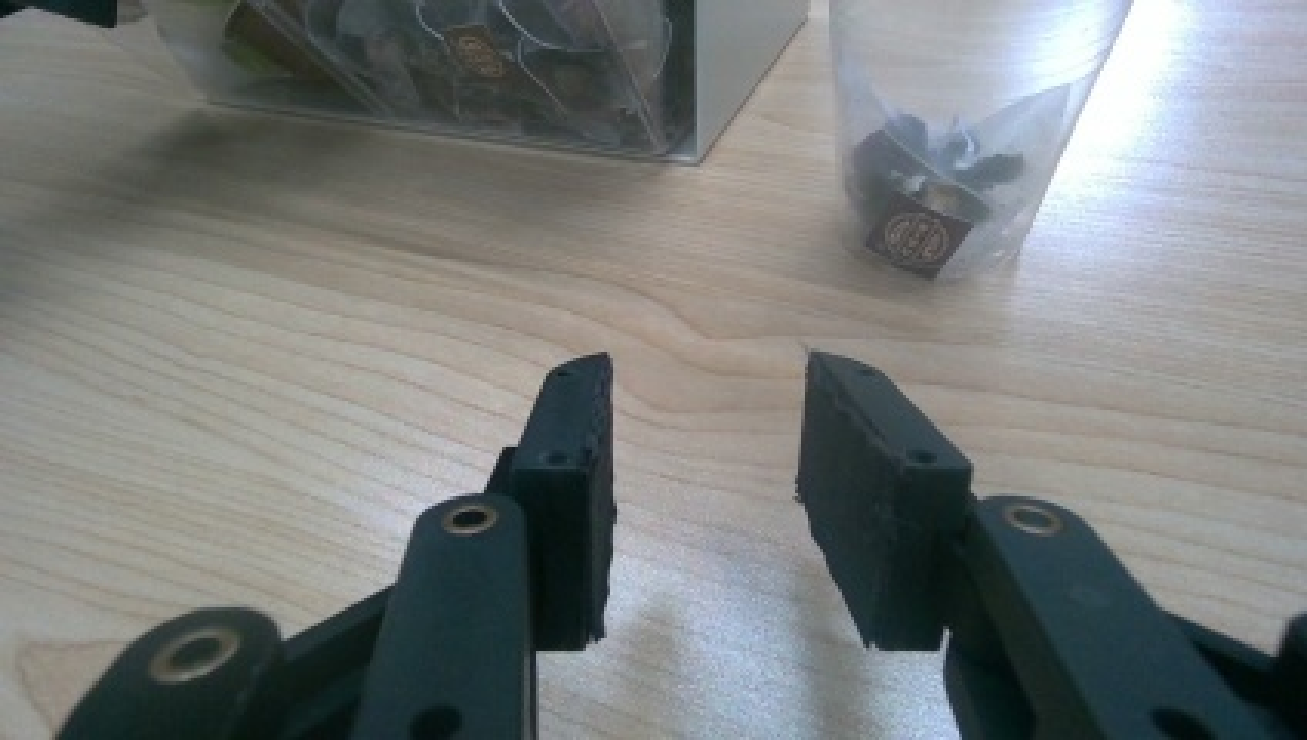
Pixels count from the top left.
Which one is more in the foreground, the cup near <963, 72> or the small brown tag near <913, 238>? the cup
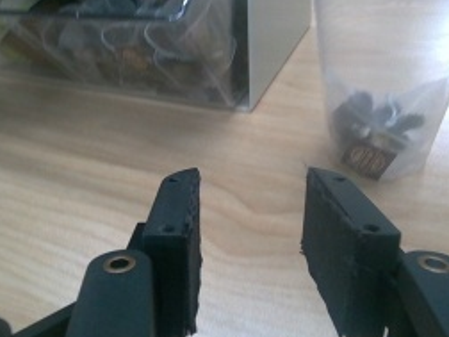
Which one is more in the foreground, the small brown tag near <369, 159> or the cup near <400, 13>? the cup
